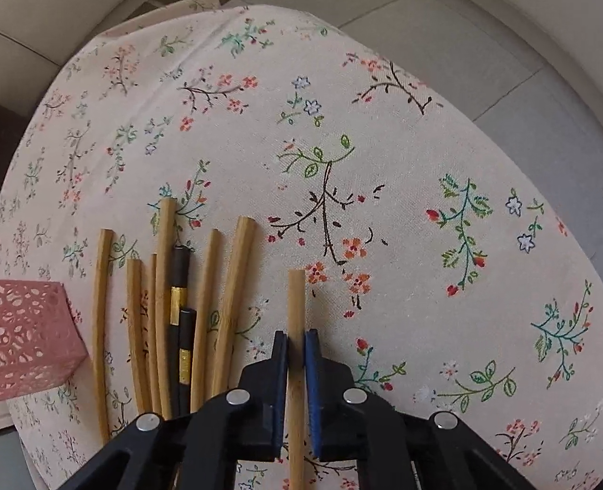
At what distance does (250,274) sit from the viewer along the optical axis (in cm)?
13.7

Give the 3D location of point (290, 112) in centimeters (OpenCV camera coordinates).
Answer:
(-0.6, -7.0, 14.2)

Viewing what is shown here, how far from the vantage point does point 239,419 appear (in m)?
0.065

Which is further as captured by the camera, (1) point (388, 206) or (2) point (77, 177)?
(2) point (77, 177)

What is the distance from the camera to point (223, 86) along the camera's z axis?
155mm

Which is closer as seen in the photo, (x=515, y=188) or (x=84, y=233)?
(x=515, y=188)

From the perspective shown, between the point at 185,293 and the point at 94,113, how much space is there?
18.9 centimetres

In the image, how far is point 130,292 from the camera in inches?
5.77

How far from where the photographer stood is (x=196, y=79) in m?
0.161

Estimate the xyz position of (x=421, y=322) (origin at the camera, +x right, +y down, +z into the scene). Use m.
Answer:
(0.053, 0.033, 0.117)

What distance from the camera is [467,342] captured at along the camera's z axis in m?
0.110

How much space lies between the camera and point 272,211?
0.138 meters

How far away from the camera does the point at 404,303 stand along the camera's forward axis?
120 millimetres

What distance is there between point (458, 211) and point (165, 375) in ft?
0.564

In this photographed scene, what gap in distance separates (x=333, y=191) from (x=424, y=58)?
0.444 metres

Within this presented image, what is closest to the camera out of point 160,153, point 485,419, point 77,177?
point 485,419

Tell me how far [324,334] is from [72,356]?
0.178 m

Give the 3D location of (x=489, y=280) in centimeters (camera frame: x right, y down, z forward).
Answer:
(8.5, 1.4, 11.1)

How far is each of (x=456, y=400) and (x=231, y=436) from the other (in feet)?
0.347

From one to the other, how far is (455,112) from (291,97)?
86 mm

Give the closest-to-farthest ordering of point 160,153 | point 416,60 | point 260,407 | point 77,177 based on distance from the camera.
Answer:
point 260,407, point 160,153, point 77,177, point 416,60

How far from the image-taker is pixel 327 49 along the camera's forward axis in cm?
14.2

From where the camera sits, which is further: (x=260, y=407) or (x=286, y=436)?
(x=286, y=436)
